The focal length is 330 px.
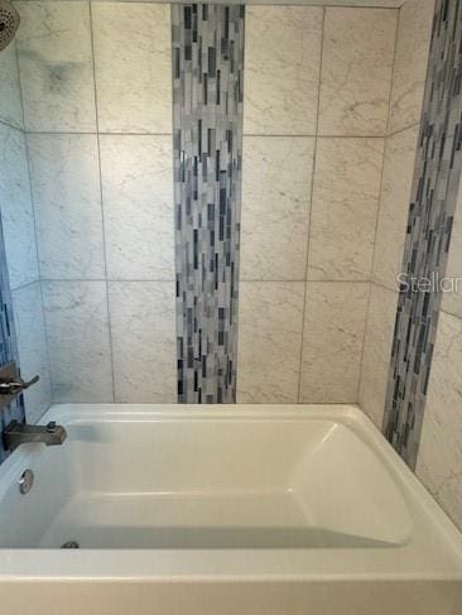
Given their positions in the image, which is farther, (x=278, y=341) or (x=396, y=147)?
(x=278, y=341)

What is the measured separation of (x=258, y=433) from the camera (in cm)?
143

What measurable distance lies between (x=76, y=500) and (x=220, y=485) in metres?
0.59

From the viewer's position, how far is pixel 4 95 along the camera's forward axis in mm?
989

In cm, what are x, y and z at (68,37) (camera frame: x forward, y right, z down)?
(103, -56, -93)

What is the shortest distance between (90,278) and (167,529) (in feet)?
3.31

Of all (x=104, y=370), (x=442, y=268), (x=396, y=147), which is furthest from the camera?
(x=104, y=370)

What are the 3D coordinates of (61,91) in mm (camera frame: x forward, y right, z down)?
(1076, -601, -765)

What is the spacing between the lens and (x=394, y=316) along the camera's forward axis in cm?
120

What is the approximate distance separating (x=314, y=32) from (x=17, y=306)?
1.40 meters

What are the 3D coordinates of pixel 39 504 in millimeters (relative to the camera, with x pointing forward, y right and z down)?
(1182, -673, 681)

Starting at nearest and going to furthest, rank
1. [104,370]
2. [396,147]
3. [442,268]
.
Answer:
[442,268] → [396,147] → [104,370]

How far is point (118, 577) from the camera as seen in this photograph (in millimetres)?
791

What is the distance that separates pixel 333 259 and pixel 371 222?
20 centimetres

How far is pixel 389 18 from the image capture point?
1098 millimetres

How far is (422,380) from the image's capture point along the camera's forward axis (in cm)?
105

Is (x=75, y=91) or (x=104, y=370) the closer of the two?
(x=75, y=91)

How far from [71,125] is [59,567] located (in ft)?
4.28

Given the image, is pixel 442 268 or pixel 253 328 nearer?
pixel 442 268

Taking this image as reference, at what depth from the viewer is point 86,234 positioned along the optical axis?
1218 millimetres

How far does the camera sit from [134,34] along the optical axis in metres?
1.05

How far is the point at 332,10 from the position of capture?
1079mm

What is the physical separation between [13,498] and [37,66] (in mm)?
1421
